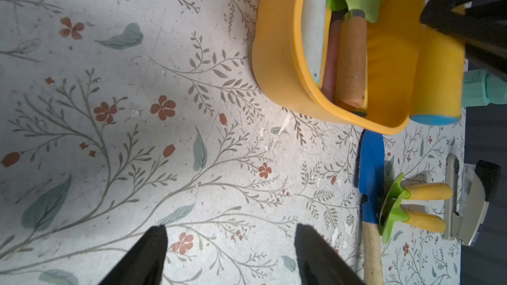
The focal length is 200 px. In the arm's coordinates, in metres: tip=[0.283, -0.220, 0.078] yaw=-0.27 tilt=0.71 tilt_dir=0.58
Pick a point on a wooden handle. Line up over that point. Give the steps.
Wooden handle: at (351, 62)
Where the gripper would land: (186, 198)
Offset right in the image ≈ 0.130 m
Offset up in the image ≈ 0.102 m
Image right, in the arm's axes = (cos(yaw), sin(yaw)) = (cos(-0.27), sin(-0.27)) = (0.964, -0.267)
Image up, in the arm's axes = (-sin(yaw), cos(yaw)) = (0.267, 0.964)
Move = offset right × image right + offset up × image up = 0.130 × (0.964, -0.267) + 0.102 × (0.267, 0.964) = (0.153, 0.064) m
Goal = tip + move = (0.283, -0.220) + (0.153, 0.064) = (0.436, -0.156) m
Distance to move = √(0.153² + 0.064²) = 0.166 m
Lined up before moving (within 0.02 m)? 0.166 ≥ 0.02, so no
